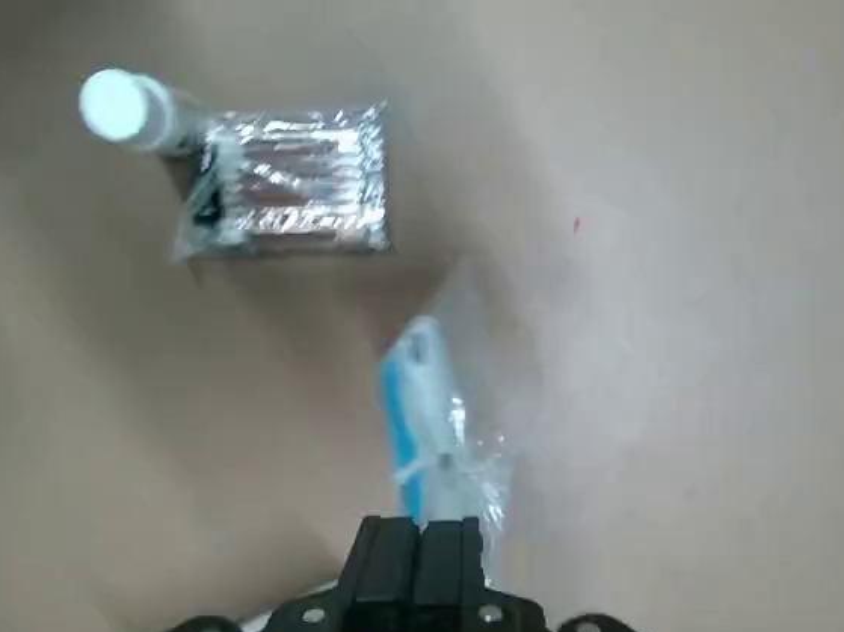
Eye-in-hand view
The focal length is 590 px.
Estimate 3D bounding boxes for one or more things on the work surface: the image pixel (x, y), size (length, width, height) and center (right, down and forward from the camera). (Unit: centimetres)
white bottle: [139, 112]; [3.0, 2.7, 5.9]; [-12.5, -9.1, 28.7] cm

